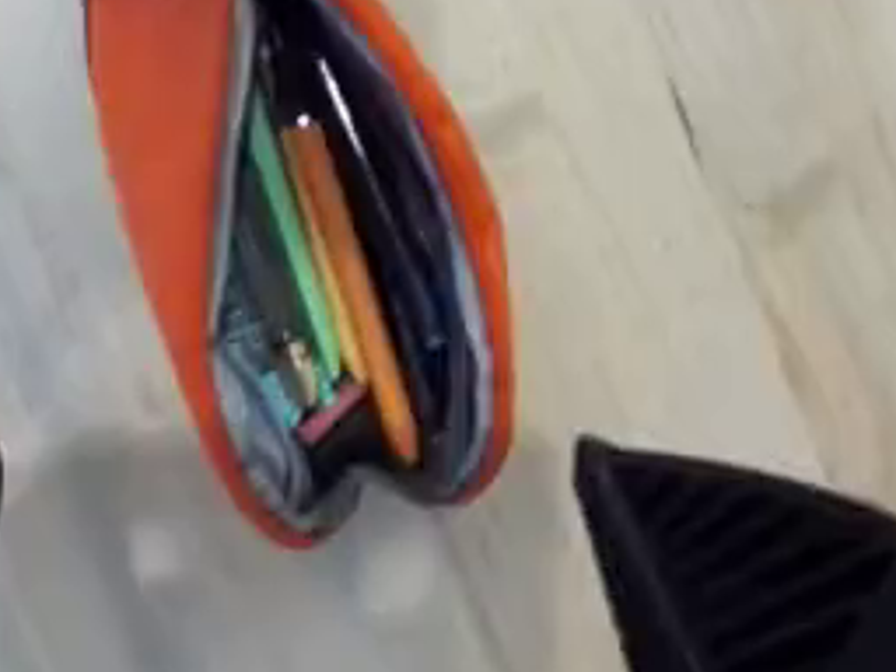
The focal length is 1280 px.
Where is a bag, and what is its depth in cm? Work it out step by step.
Pixel: (183, 173)
Endpoints: (122, 217), (448, 109)
Size in pixels = sqrt((448 - 122)^2 + (217 - 109)^2) = 343 px
Real size ≈ 9.7 cm
Depth = focal length * real size / size in pixels = 1280 * 9.7 / 343 = 36.2 cm
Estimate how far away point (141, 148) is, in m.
0.367
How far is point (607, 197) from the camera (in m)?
0.449
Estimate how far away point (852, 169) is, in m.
0.455
